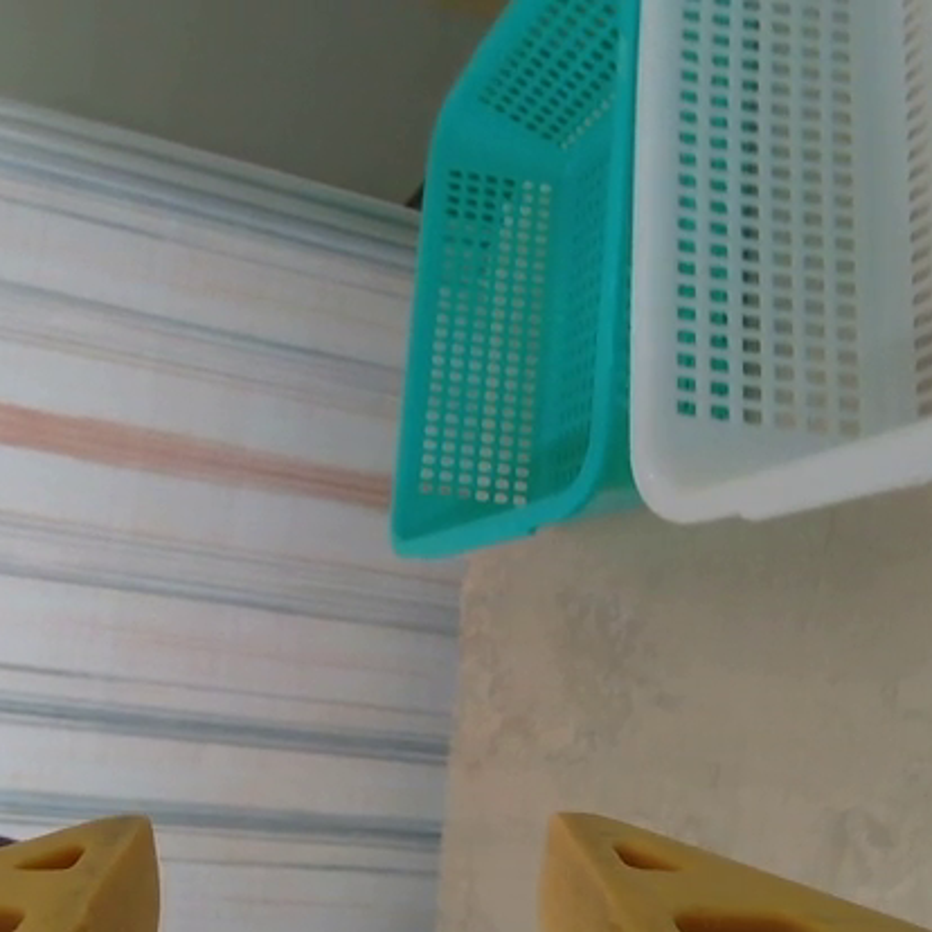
**Homework: in the wrist camera image, how far above or below the gripper axis is the white basket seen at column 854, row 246, in inches? Digits only. Use signs: + is up.**
+0.5

**Estimate how much forward motion is left before the fingertips draw level with the white basket. (Unit: inches) Digits only.**
13.0

**If the gripper were to line up with the white basket, would it shift left or right?**
right

